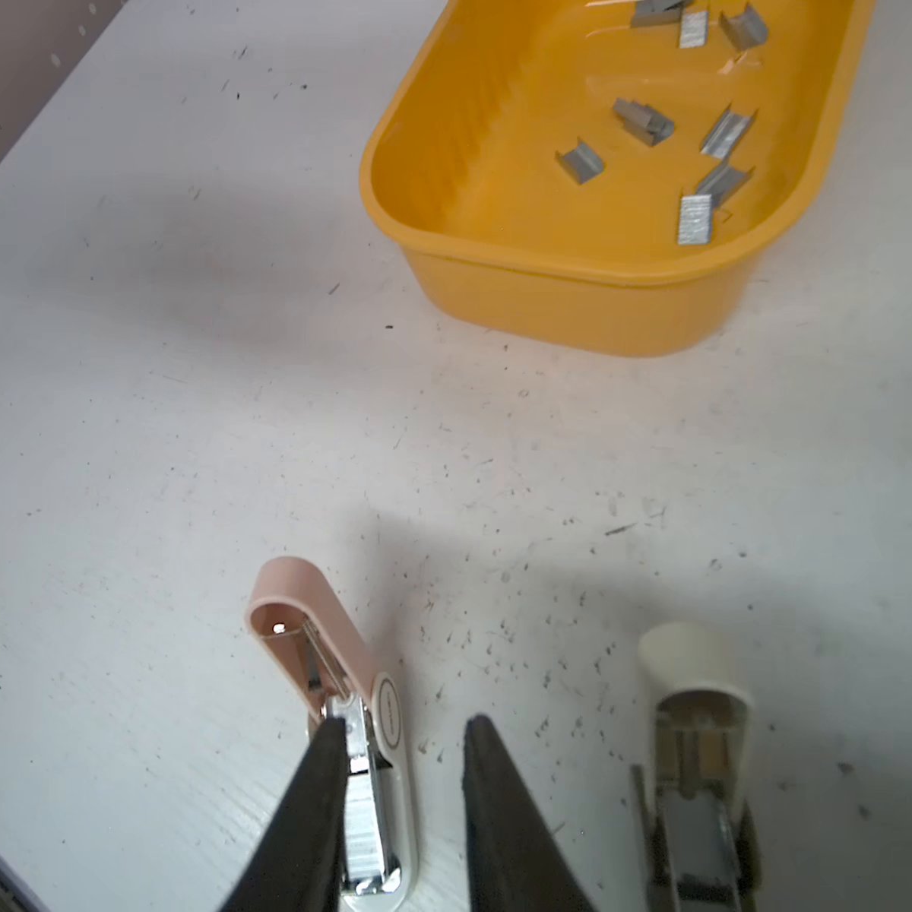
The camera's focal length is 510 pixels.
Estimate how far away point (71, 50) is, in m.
0.582
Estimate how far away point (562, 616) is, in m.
0.185
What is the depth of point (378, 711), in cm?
16.8
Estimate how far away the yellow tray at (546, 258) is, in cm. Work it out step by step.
True span: about 15.5 cm
Edge pixels: (360, 177), (822, 177)
Span in pixels = 822 - 360 = 462 px
Distance from the camera = focal length * true span / span in pixels = 510 * 15.5 / 462 = 17.1 cm
